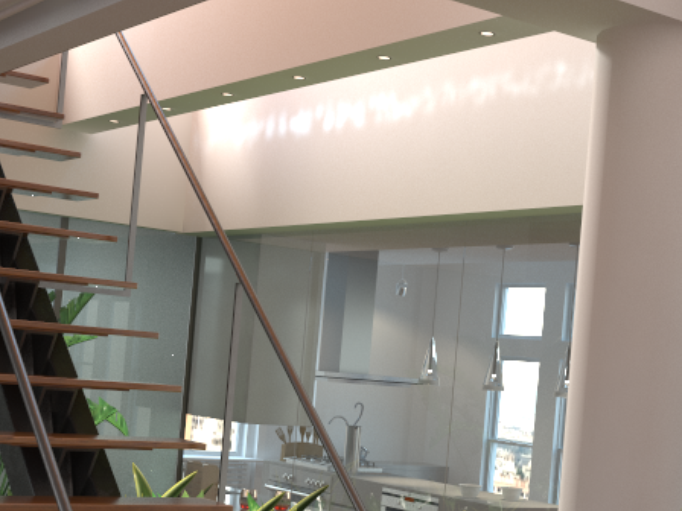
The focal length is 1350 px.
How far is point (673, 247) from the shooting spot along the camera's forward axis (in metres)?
3.45

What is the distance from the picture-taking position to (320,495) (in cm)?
627

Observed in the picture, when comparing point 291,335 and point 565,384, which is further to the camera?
point 291,335

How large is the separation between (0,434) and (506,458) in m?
2.08

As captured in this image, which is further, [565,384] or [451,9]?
[565,384]

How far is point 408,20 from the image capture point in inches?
177

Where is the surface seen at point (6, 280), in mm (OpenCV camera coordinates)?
(-1078, 86, 4493)

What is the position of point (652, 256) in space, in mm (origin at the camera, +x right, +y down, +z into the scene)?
(802, 0, 3439)

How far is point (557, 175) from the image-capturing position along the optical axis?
16.1 ft

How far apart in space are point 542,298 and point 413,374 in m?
0.86

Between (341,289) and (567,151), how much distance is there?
1727mm

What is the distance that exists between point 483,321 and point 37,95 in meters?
2.84

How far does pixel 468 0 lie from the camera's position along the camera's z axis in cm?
347

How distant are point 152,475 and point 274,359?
1.16m

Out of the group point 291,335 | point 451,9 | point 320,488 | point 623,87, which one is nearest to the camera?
point 623,87

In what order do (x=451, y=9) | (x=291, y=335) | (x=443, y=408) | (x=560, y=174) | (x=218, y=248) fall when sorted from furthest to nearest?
(x=218, y=248)
(x=291, y=335)
(x=443, y=408)
(x=560, y=174)
(x=451, y=9)

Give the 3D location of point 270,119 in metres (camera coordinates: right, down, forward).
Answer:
(-0.34, -0.66, 6.76)

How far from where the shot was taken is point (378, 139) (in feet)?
19.5

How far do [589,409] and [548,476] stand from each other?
157 cm

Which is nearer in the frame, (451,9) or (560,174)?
(451,9)

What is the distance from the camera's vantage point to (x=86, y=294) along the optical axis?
5.88 metres

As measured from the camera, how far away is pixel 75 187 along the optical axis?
7.11 m

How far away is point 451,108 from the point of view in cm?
551
